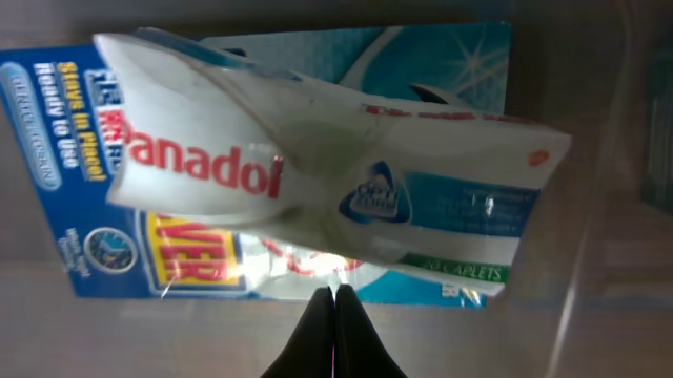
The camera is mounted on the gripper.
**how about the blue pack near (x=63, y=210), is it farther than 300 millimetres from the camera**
no

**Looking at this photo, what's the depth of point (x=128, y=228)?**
135 millimetres

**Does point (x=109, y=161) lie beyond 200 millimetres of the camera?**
no

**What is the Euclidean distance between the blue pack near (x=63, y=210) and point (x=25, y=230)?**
70 millimetres

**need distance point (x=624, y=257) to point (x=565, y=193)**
44 millimetres

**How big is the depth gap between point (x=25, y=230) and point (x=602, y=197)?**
31 millimetres

